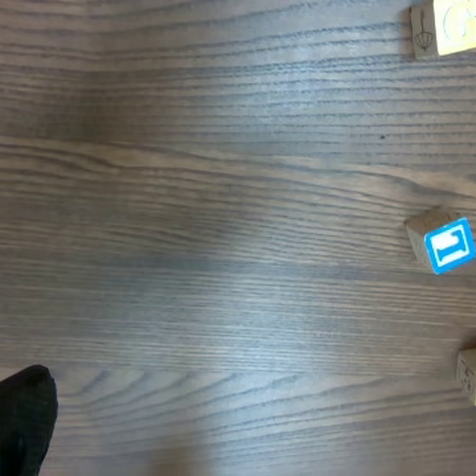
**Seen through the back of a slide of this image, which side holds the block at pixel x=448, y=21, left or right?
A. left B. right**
A. left

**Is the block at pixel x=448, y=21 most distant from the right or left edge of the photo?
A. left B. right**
A. left

